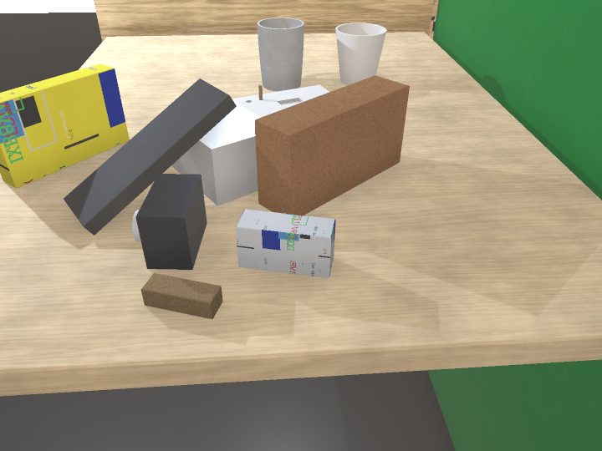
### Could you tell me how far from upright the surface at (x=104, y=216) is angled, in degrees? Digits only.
0

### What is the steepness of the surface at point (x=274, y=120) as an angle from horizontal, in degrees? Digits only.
0

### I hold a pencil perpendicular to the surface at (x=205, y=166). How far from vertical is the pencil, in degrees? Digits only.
90

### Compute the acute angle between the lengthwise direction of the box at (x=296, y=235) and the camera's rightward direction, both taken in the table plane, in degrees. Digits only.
11

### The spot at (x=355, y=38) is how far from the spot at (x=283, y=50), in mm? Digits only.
117

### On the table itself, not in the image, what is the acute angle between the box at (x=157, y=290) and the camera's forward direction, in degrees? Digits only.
75

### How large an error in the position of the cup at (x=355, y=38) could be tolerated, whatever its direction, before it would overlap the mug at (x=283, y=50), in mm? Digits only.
54

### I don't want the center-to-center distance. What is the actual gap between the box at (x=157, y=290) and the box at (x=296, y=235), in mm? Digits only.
47

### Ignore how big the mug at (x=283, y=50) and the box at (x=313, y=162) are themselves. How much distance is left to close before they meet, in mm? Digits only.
236

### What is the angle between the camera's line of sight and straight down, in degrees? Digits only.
55

